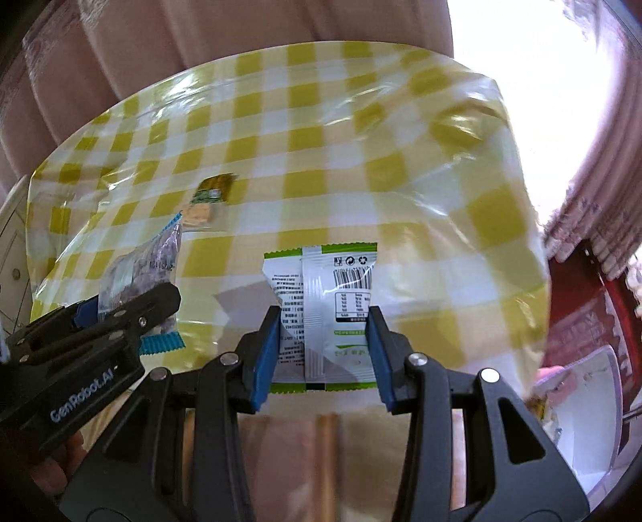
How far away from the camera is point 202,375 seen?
6.6 cm

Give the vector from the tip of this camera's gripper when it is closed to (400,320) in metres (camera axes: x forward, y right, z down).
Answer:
(0.082, 0.068, 0.025)

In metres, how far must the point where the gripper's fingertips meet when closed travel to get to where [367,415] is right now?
0.105

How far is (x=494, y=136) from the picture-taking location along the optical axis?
8.00 inches

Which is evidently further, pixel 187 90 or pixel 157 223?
pixel 187 90

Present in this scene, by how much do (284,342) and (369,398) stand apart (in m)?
0.116

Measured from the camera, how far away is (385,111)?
0.328 m

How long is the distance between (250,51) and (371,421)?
65.9 centimetres

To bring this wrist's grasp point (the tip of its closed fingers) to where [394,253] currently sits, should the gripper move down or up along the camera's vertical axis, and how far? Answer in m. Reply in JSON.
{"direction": "up", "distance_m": 0.036}

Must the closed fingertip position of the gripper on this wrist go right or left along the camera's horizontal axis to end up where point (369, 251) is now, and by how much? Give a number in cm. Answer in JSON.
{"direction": "right", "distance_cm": 2.1}

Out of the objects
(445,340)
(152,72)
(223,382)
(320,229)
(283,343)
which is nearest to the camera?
(223,382)

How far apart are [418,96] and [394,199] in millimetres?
157

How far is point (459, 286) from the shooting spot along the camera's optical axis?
221 mm

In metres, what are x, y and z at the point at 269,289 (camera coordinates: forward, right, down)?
(0.244, -0.054, 0.037)

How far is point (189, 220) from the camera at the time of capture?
0.302m

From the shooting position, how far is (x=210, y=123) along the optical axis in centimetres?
42.6

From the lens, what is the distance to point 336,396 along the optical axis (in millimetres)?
177

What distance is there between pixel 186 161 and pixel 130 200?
5.77 inches

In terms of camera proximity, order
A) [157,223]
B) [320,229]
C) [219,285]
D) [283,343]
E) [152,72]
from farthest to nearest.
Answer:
[152,72], [157,223], [320,229], [219,285], [283,343]

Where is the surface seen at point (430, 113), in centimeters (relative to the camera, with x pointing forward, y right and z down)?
(25.8, 13.6, -17.6)

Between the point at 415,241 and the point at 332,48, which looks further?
the point at 332,48

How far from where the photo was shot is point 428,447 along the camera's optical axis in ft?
0.134

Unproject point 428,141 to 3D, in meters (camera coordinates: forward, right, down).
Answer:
(0.272, 0.134, -0.142)

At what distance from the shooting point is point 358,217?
0.966 ft

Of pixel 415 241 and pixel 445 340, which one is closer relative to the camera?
pixel 445 340

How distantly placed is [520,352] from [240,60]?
0.685m

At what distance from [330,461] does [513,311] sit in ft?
0.719
